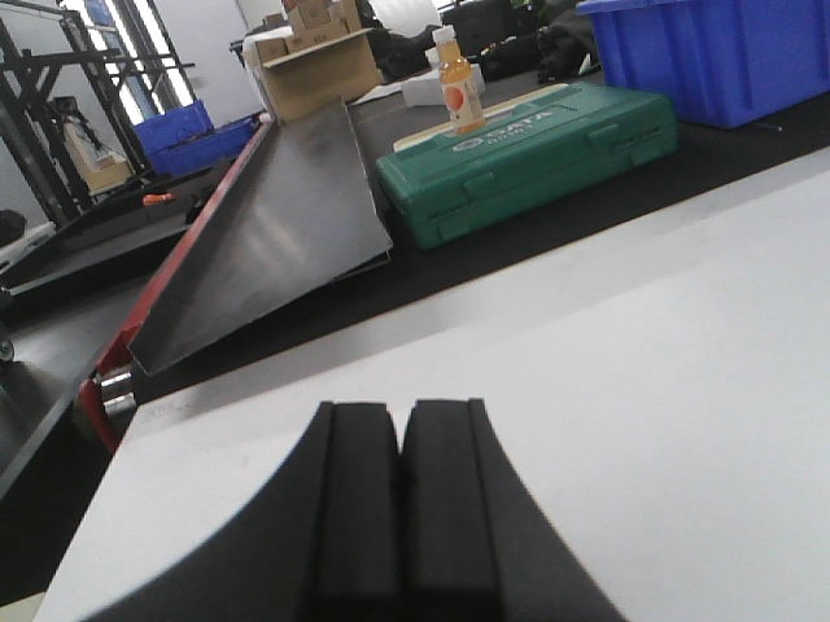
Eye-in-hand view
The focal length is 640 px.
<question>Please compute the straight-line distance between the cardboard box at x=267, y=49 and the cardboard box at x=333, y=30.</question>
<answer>That's roughly 10.8 inches.</answer>
